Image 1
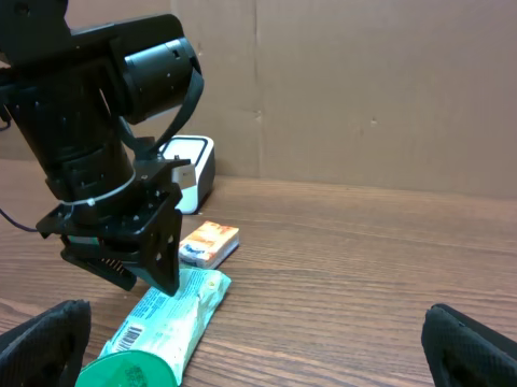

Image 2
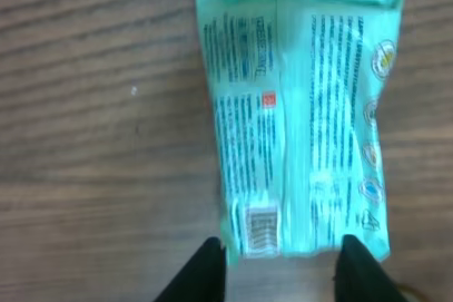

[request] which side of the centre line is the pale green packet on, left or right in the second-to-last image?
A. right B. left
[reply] B
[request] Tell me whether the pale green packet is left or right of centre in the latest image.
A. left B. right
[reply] B
